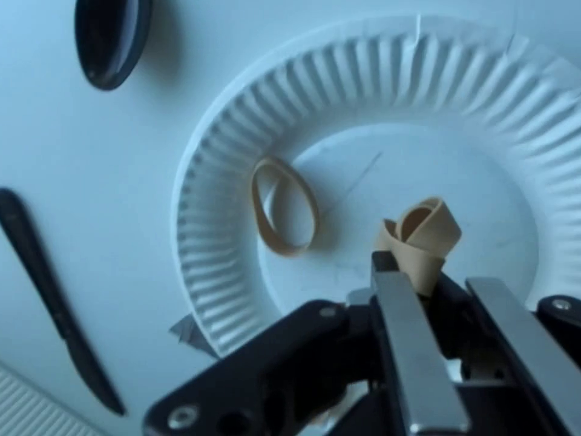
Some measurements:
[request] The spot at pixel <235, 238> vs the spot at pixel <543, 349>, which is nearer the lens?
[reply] The spot at pixel <543, 349>.
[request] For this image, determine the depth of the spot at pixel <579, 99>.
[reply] 16.6 cm.
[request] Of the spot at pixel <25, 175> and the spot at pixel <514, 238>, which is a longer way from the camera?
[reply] The spot at pixel <25, 175>.
